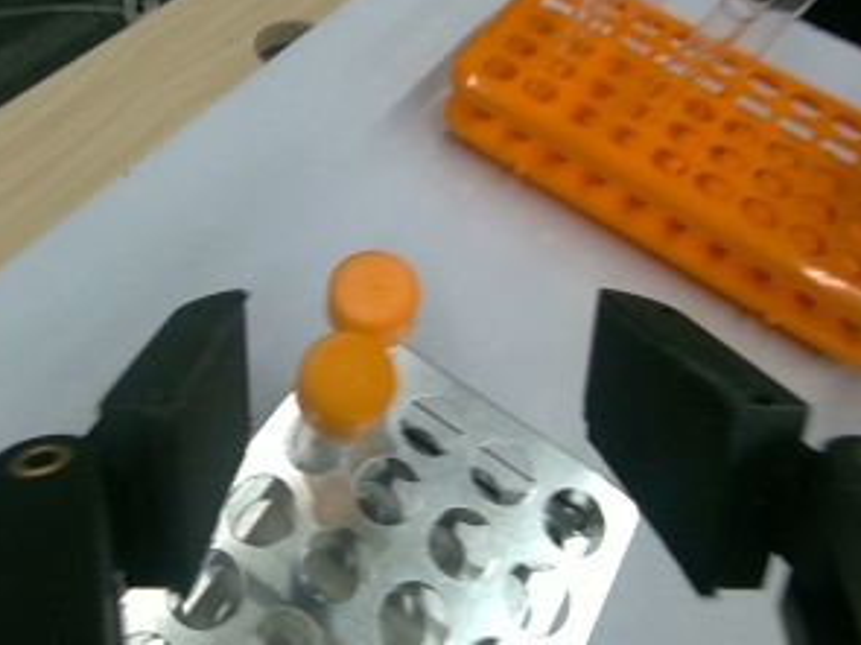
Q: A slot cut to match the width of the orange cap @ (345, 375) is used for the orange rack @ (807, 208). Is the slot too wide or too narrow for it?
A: too narrow
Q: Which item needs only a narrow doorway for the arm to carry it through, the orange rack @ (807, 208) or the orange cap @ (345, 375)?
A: the orange cap
